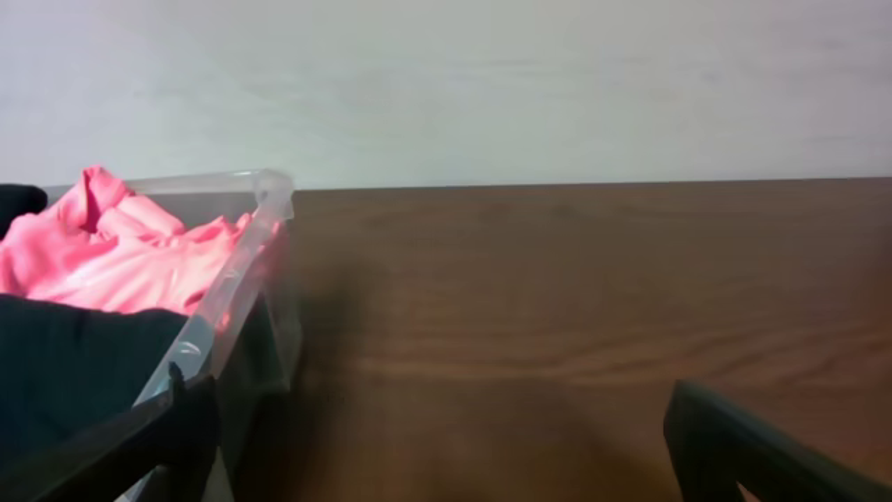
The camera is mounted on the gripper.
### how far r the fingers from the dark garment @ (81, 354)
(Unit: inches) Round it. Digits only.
8

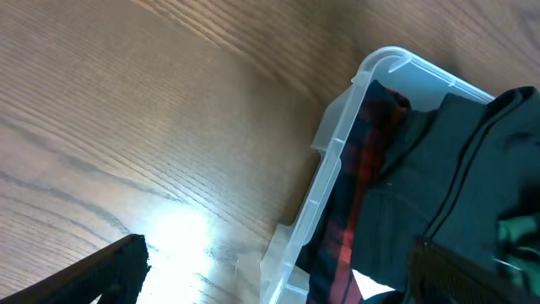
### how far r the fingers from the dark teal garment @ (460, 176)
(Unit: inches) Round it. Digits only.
7

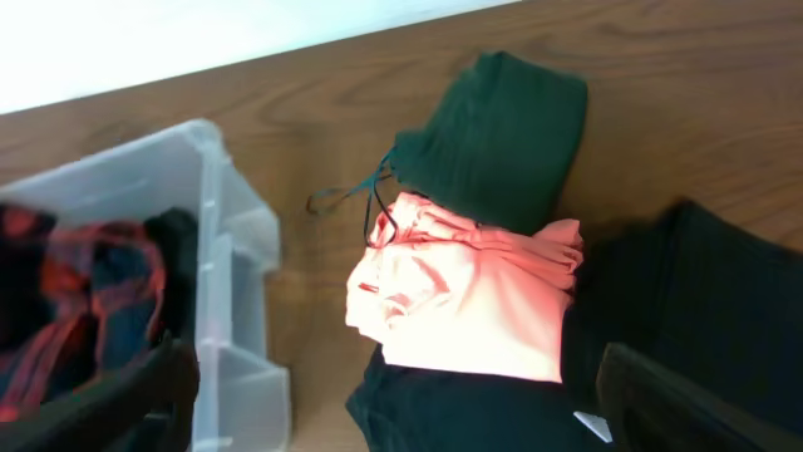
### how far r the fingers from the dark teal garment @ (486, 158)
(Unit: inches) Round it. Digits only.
11

